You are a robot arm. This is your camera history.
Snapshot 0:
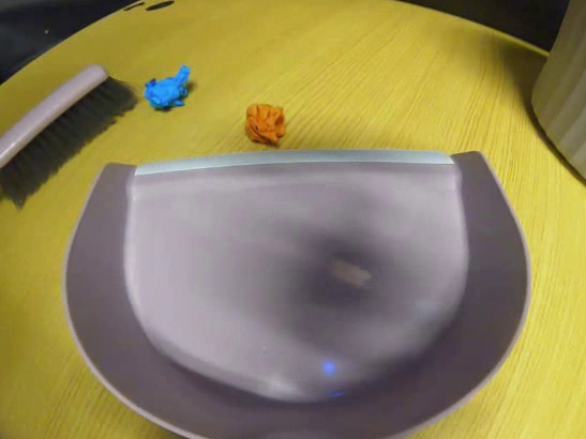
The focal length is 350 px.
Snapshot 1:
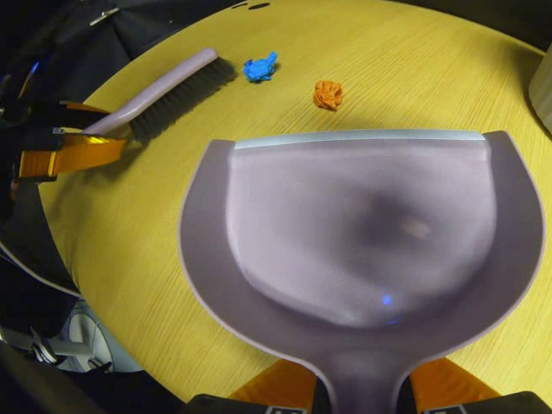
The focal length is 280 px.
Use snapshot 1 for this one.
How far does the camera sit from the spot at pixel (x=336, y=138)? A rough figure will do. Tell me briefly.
7 in.
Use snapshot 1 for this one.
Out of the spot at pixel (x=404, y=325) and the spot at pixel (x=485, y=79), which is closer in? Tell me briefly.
The spot at pixel (x=404, y=325) is closer to the camera.
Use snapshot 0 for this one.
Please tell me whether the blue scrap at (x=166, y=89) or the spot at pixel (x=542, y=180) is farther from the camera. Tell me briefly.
I think the blue scrap at (x=166, y=89).
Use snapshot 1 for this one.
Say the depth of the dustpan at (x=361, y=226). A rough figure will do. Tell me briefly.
The camera is 6 in from the dustpan at (x=361, y=226).
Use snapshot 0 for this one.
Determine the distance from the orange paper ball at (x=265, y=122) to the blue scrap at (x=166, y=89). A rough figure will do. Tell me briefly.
Estimated: 4 in.
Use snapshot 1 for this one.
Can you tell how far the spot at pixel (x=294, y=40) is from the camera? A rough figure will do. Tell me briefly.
Approximately 12 in.
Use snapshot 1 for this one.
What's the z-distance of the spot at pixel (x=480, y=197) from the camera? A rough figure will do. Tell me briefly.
It's about 5 in away.
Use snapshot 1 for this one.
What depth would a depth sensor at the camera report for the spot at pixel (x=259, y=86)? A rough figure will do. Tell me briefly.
Looks like 11 in.
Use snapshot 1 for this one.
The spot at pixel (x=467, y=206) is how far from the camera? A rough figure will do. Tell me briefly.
About 5 in from the camera.
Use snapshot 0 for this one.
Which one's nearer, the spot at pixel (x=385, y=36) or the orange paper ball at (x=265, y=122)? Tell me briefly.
The orange paper ball at (x=265, y=122), I think.
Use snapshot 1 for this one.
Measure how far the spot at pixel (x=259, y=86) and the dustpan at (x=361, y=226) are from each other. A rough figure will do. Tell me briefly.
Close to 9 in.
